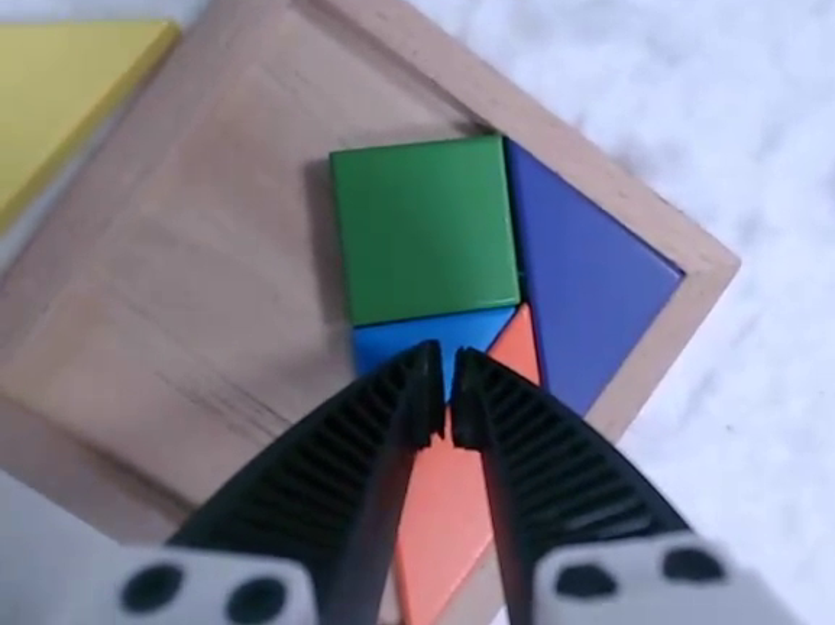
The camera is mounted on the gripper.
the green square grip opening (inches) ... 1.4
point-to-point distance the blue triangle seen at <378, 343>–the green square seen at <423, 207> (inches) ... 1.2
